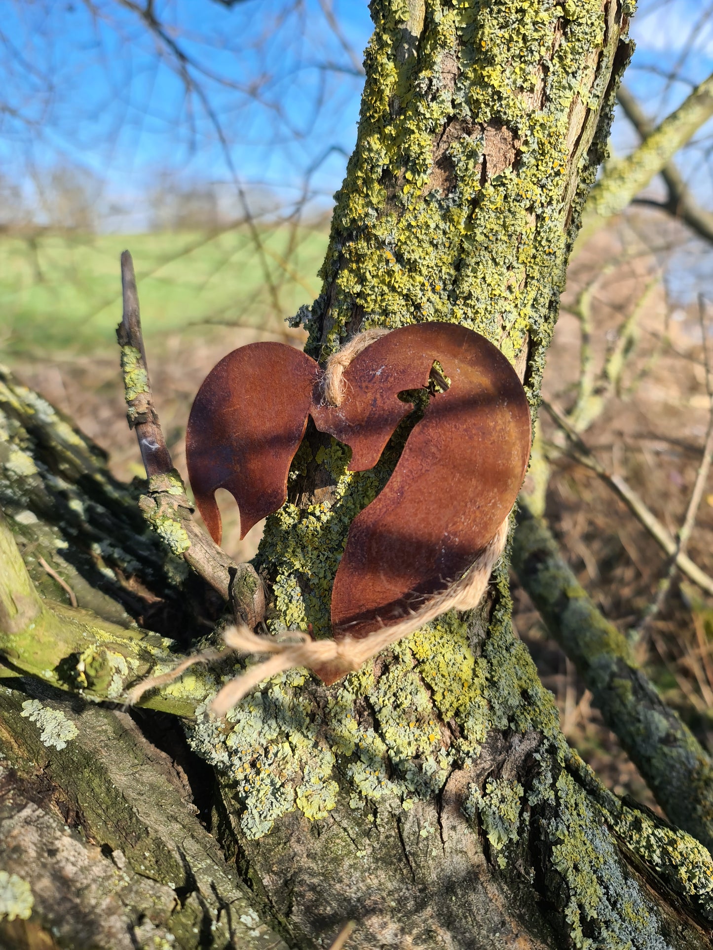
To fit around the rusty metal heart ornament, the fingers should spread 9.6 cm.
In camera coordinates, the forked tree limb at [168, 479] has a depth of 25.7 cm.
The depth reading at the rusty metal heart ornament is 22.5 cm.
